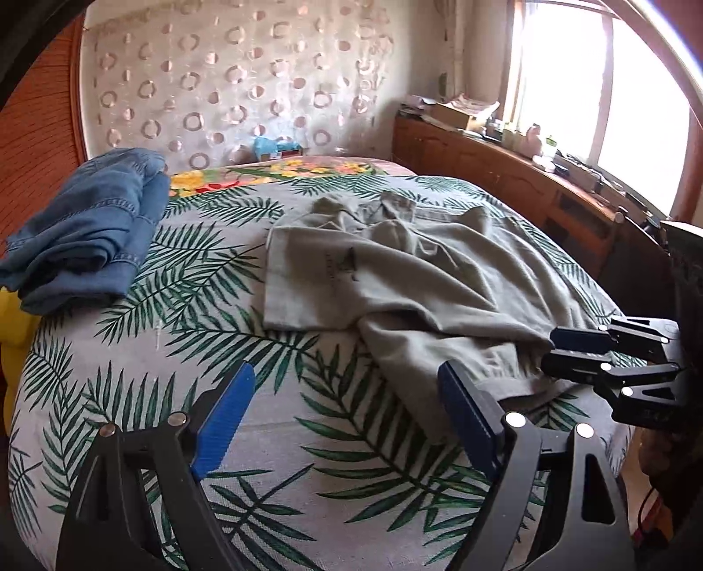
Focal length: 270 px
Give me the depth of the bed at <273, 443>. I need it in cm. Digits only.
11.8
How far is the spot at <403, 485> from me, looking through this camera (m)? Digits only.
0.107
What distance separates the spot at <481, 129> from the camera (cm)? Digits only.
135.2
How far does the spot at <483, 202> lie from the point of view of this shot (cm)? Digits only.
38.7
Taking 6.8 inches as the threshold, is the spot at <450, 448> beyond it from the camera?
no
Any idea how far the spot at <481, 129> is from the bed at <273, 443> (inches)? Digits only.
75.5
